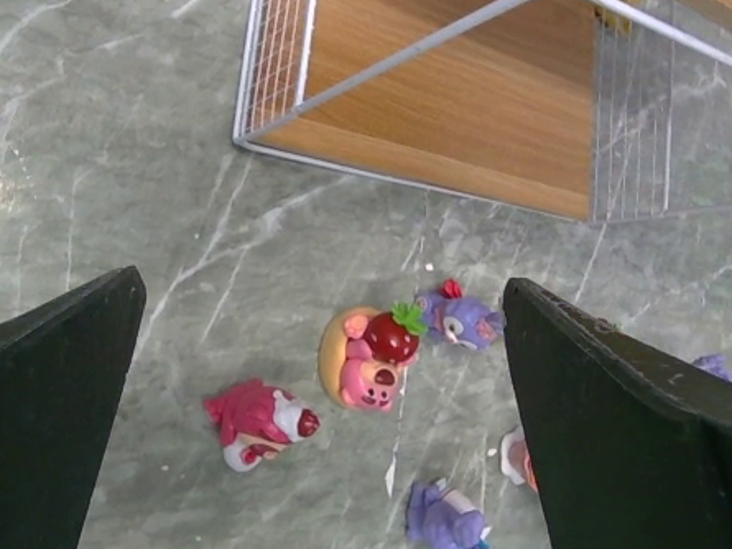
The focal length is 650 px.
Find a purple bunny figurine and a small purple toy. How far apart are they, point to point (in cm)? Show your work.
Purple bunny figurine: pixel (443, 518), depth ≈ 38.0 cm
Small purple toy: pixel (458, 319), depth ≈ 39.9 cm
Difference in the image plane ≈ 11.6 cm
Depth difference = 39.9 - 38.0 = 1.9 cm
Total distance = √(difference in the image plane² + depth difference²) = √(11.6² + 1.9²) = 11.8 cm
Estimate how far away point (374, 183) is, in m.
0.43
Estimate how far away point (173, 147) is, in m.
0.36
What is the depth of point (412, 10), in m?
0.44
